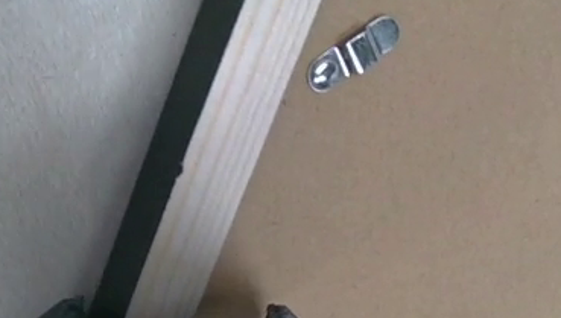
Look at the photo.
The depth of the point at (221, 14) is 13 cm.
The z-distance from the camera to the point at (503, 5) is 16 cm.
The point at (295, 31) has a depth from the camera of 13 cm.
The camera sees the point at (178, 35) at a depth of 14 cm.
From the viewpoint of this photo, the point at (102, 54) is 13 cm away.
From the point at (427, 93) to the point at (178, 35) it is 6 cm.
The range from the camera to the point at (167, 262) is 13 cm.
